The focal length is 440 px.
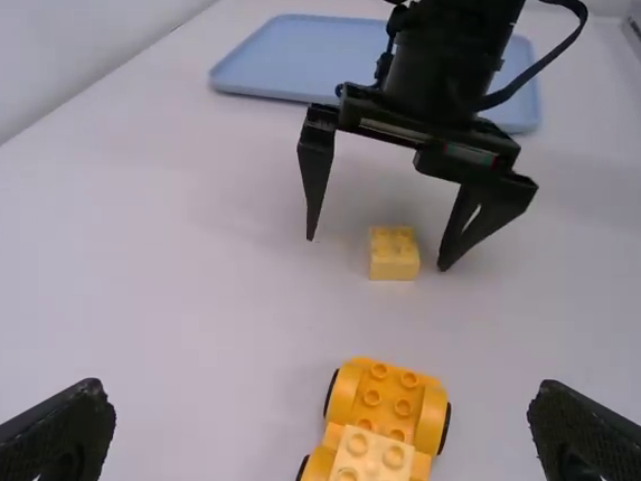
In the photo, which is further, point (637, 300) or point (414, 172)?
point (414, 172)

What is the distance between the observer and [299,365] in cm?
25.7

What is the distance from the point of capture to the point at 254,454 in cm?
22.0

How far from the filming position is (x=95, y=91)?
0.512 m

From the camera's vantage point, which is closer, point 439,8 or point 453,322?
point 439,8

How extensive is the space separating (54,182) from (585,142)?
509 millimetres

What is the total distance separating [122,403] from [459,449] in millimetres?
183

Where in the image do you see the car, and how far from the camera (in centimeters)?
[395, 398], 22.2 centimeters

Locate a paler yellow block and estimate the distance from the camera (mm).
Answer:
[367, 471], 179 mm

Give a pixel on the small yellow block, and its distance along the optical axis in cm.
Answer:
(393, 253), 30.0 cm

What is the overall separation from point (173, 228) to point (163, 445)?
0.169 meters

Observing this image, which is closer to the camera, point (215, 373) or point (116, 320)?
point (215, 373)

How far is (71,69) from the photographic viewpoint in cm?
52.1

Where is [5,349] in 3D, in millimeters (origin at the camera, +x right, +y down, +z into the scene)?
(-193, 67, 261)

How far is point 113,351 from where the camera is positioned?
0.859 feet

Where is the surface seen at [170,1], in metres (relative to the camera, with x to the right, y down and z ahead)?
(-0.235, -0.374, 0.680)

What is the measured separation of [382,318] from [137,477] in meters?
0.163

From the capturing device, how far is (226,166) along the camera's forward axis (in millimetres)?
404

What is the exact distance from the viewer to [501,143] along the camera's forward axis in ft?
0.780

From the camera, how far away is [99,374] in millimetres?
251
